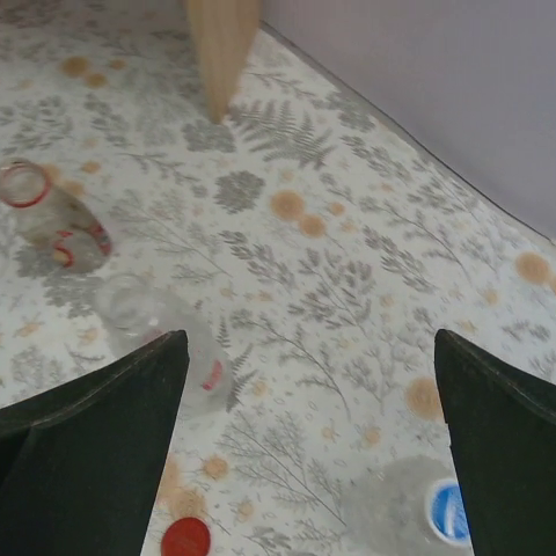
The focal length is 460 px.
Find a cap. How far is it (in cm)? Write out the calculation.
Pixel: (187, 538)
Endpoints: (163, 536), (210, 536)
Apparent size = 210 - 163 = 47 px
Physical size ~ 3.9 cm
Depth = focal length * physical size / apparent size = 460 * 3.9 / 47 = 38.2 cm
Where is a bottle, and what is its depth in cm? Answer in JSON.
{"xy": [137, 312], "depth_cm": 24.8}
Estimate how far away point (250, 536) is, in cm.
39.1
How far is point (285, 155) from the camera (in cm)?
56.4
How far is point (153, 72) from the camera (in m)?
0.609
